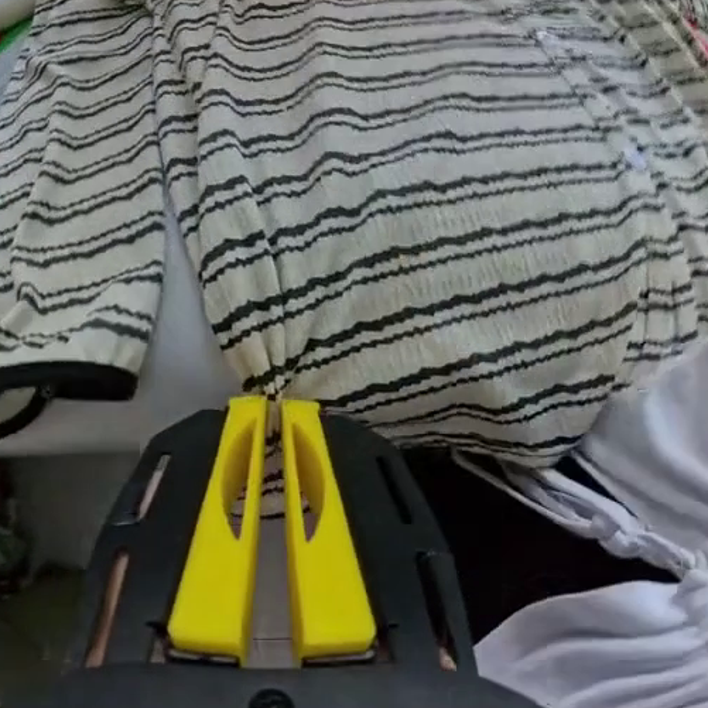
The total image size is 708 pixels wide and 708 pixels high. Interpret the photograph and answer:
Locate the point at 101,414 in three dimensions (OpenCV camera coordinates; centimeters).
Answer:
(-14.7, 3.3, 19.8)

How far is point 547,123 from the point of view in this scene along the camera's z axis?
0.800 feet

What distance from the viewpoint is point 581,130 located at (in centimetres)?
24.6

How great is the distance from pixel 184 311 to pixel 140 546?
6.13 inches

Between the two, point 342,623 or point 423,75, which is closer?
point 342,623

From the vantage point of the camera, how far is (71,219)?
201mm

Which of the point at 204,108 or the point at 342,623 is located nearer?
the point at 342,623

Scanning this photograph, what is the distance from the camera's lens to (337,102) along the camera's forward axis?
0.765 feet

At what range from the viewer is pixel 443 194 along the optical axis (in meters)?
0.217

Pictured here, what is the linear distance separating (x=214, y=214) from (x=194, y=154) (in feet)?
0.188

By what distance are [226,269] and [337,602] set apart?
0.167 metres

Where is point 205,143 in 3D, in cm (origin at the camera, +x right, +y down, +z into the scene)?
(-8.2, -12.8, 20.8)

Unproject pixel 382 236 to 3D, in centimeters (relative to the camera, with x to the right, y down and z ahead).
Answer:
(1.6, -6.2, 20.8)

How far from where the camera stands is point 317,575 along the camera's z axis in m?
0.067

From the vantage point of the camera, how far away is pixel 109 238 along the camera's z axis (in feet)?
0.657

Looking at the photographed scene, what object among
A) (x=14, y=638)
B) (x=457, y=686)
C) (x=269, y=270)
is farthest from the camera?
(x=14, y=638)

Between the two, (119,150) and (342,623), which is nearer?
(342,623)

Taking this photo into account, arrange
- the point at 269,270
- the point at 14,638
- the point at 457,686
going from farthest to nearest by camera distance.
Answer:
the point at 14,638
the point at 269,270
the point at 457,686

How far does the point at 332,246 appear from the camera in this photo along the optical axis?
20.6 cm

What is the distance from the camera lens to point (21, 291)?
0.548ft

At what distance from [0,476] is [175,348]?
1.348 meters

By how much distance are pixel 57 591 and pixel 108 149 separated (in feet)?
4.050

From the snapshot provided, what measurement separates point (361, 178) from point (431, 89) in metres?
0.103
